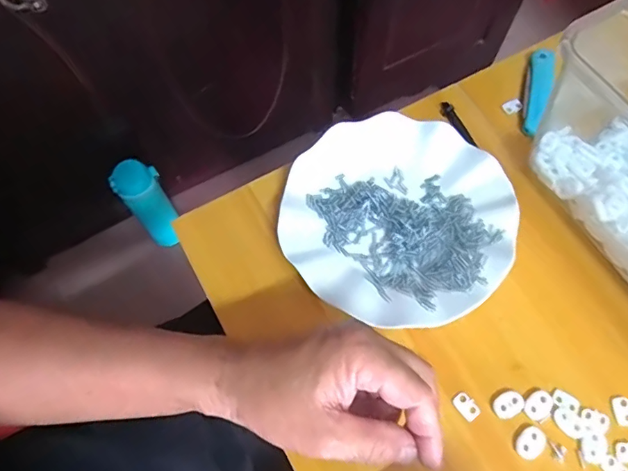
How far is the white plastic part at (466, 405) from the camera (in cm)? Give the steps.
Endpoints: (455, 394), (476, 417)
Real size ≈ 2.3 cm
Size in pixels = √((476 - 455)² + (417 - 394)²) = 31 px
Focal length ≈ 490 px
Distance = focal length × real size / size in pixels = 490 × 2.3 / 31 = 36.4 cm
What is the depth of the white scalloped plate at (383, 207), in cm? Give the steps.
Endpoints: (277, 220), (519, 220)
Real size ≈ 20.0 cm
Size in pixels = 519 - 277 = 242 px
Distance = focal length × real size / size in pixels = 490 × 20.0 / 242 = 40.5 cm
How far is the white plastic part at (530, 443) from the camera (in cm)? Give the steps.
Endpoints: (518, 455), (542, 431)
Real size ≈ 2.4 cm
Size in pixels = √((542 - 518)² + (455 - 431)²) = 34 px
Distance = focal length × real size / size in pixels = 490 × 2.4 / 34 = 34.6 cm
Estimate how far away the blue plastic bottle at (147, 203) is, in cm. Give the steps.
Endpoints: (116, 165), (179, 242)
Real size ≈ 16.9 cm
Size in pixels = √((179 - 116)² + (242 - 165)²) = 99 px
Distance = focal length × real size / size in pixels = 490 × 16.9 / 99 = 83.6 cm
